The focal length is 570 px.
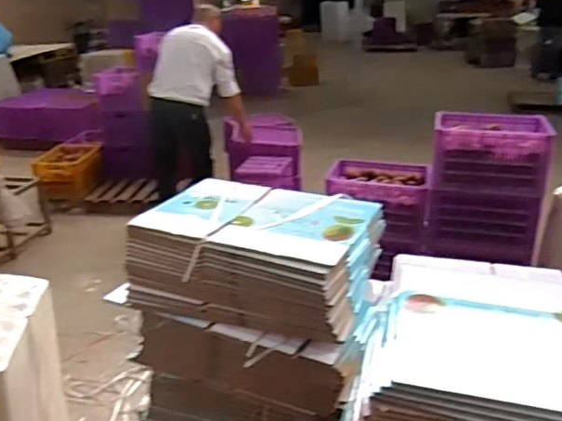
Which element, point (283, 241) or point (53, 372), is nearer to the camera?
point (283, 241)

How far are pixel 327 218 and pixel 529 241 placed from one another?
135.7 cm

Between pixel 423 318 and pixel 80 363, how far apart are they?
1.900 m

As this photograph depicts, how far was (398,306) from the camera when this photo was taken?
0.917m

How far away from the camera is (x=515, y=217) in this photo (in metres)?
2.288

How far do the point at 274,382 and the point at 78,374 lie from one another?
1.397 metres

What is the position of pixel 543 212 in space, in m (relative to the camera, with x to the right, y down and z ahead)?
(1.074, 0.008, 2.309)

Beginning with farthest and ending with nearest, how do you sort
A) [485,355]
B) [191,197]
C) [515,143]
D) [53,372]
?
[515,143], [53,372], [191,197], [485,355]

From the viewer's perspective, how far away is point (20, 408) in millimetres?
1529

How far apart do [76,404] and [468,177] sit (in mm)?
1739

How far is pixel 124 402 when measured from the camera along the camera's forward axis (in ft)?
6.927

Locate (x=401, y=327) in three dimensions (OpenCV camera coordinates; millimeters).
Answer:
(184, 179, 863)

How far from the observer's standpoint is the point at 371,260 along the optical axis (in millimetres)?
1343

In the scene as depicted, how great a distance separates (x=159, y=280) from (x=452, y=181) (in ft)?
4.769

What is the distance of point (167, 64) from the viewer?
110.32 inches

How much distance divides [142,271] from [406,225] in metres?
1.427

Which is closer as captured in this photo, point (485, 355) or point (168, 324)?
point (485, 355)

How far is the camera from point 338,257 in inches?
44.94

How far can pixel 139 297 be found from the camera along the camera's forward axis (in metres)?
1.288

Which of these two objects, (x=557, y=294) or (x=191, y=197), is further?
(x=191, y=197)

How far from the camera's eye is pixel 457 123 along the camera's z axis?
230.9 cm

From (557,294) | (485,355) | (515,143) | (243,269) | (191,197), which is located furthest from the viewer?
(515,143)

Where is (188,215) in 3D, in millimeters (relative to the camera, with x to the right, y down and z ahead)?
(-219, 11, 1334)
